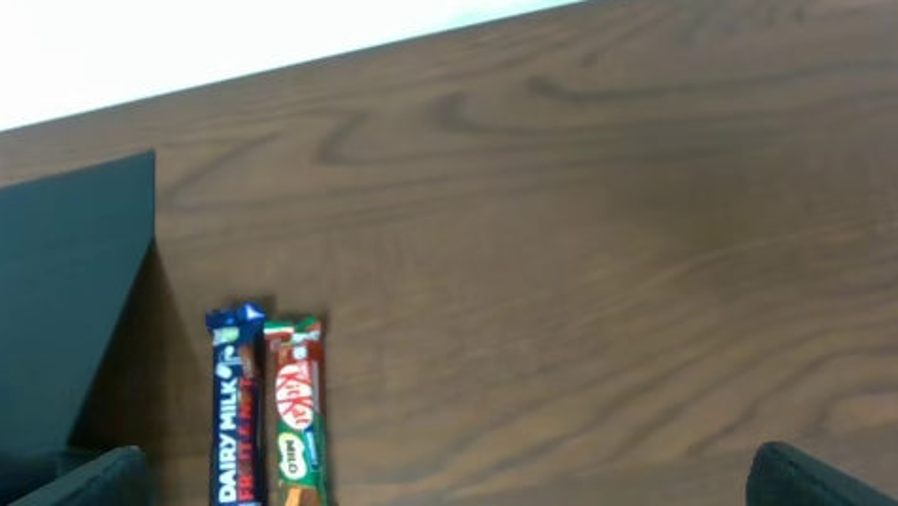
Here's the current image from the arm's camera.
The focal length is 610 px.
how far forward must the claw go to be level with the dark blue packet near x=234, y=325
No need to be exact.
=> Something like 11in.
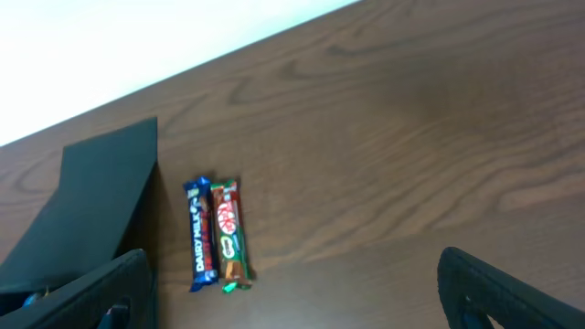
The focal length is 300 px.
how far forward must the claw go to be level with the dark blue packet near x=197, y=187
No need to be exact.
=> Something like 11in.
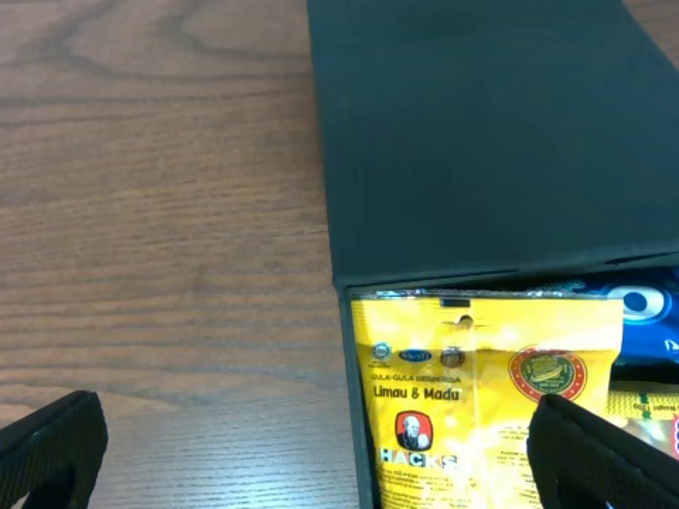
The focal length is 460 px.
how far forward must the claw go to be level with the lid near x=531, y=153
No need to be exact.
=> Something like 6in.
